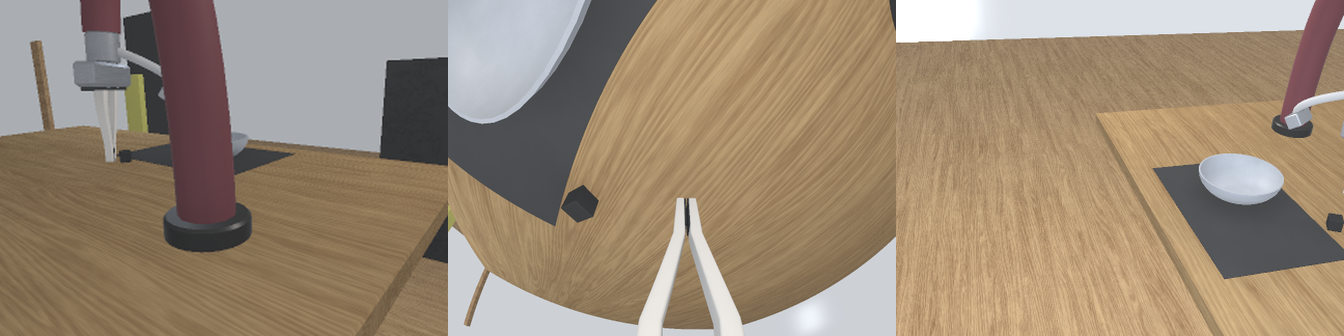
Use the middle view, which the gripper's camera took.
1. How far back from the lens is the cube at column 580, row 204? Reply in plain English.
About 5.6in from the camera.
2. How far back from the lens is the point at column 549, row 218? Reply in plain English.
About 7.3in from the camera.
3. How far back from the lens is the point at column 833, row 78? Reply in plain English.
About 4.0in from the camera.
4. How far back from the lens is the point at column 488, row 175? Reply in plain English.
About 5.9in from the camera.
5. How far back from the lens is the point at column 757, row 242? Reply in plain English.
About 8.5in from the camera.
